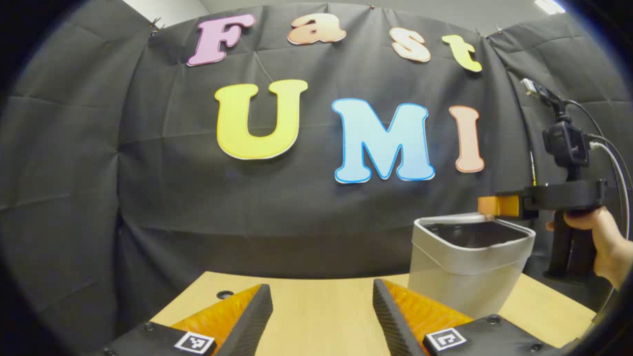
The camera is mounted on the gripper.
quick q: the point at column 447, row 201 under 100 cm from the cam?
Yes
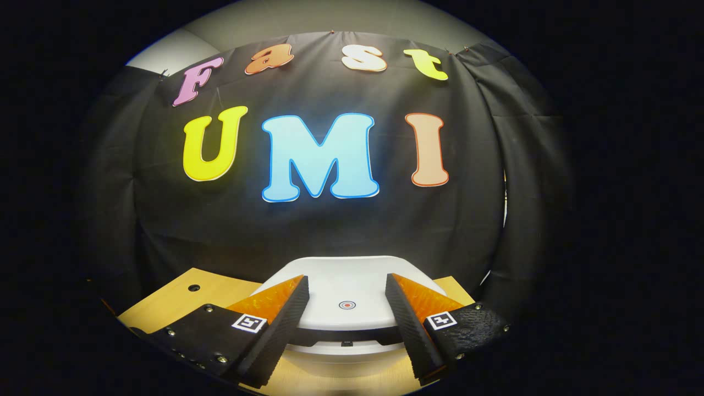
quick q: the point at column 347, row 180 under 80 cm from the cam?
Yes
